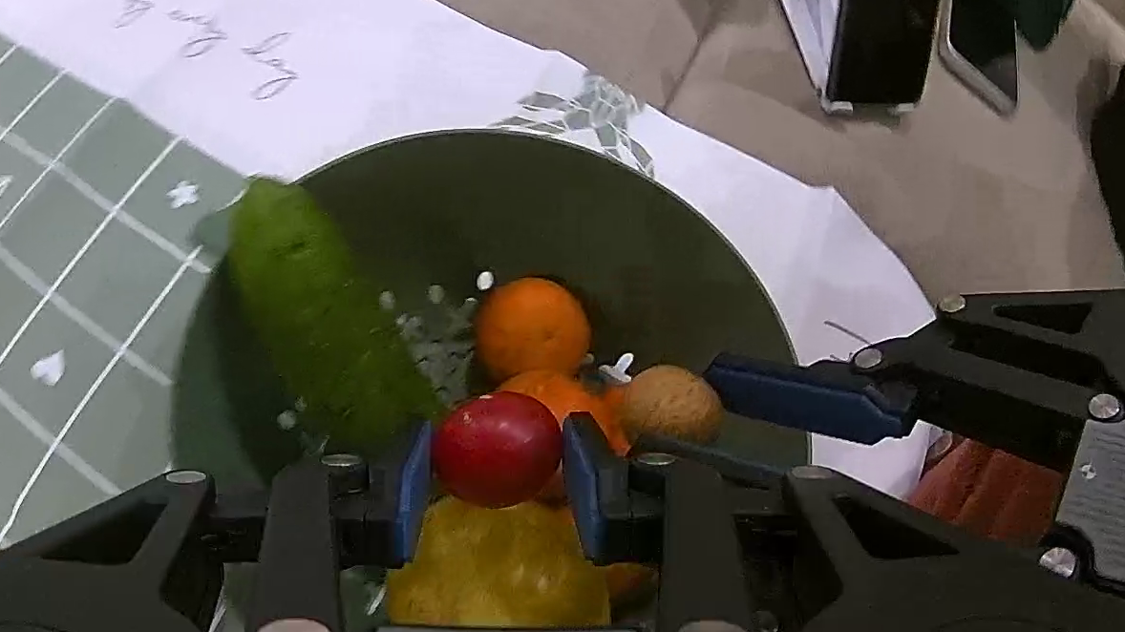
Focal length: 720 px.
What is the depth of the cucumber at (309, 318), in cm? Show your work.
Real span ≈ 3.7 cm
Edge pixels: (263, 345), (372, 282)
Apparent span = √((372 - 263)² + (345 - 282)²) = 126 px
Depth = focal length × real span / apparent span = 720 × 3.7 / 126 = 21.1 cm
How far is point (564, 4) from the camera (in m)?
0.411
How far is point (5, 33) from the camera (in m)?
0.328
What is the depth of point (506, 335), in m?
0.260
